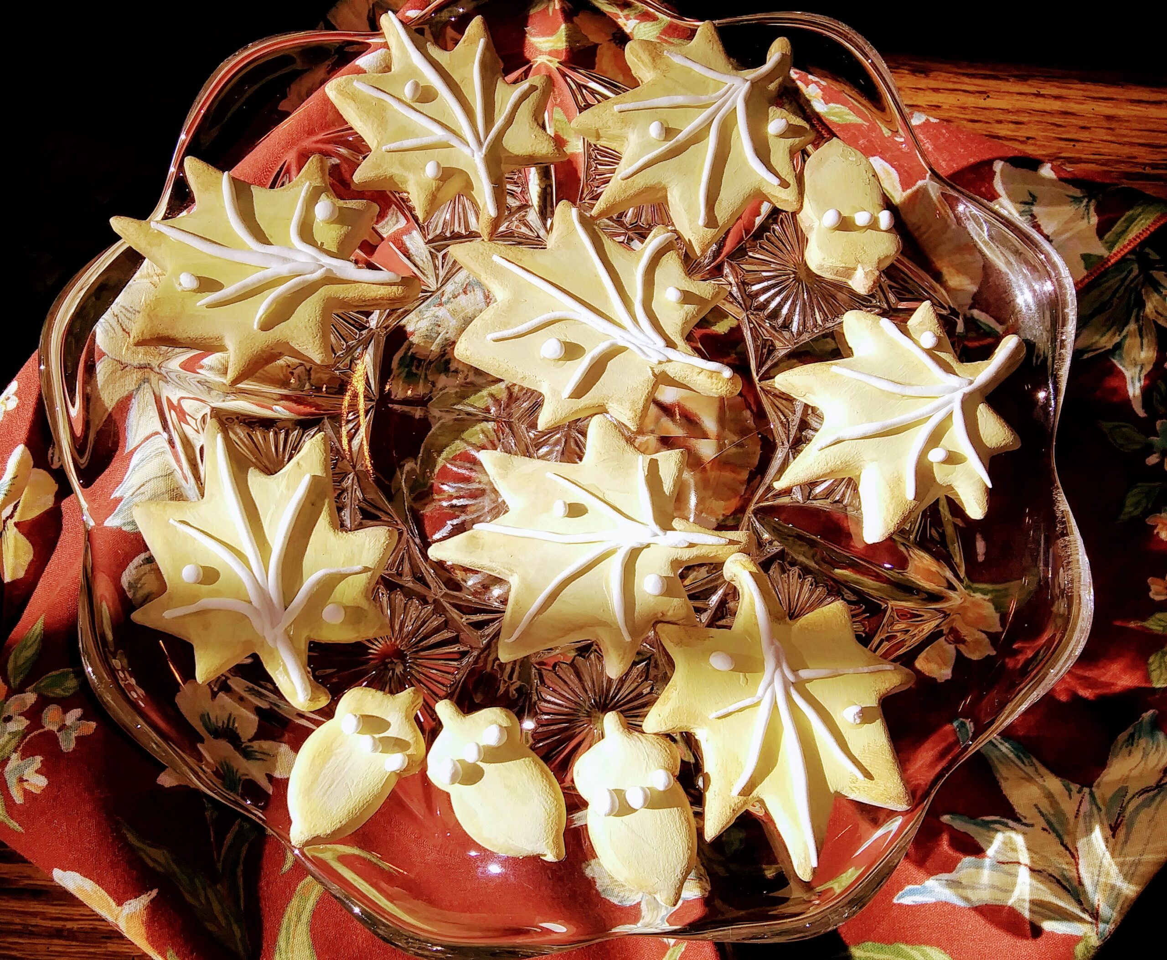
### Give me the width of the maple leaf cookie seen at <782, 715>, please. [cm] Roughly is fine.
Maybe 8 cm.

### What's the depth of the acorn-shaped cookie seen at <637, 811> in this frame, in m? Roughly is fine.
0.38 m from the camera.

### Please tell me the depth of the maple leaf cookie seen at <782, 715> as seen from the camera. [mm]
Somewhere near 384 mm.

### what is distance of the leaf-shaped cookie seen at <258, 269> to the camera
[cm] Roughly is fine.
Looks like 40 cm.

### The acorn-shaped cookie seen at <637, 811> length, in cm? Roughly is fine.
Around 6 cm, longest side.

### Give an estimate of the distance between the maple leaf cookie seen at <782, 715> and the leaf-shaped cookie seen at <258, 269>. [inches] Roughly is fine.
Around 8 in, point to point.

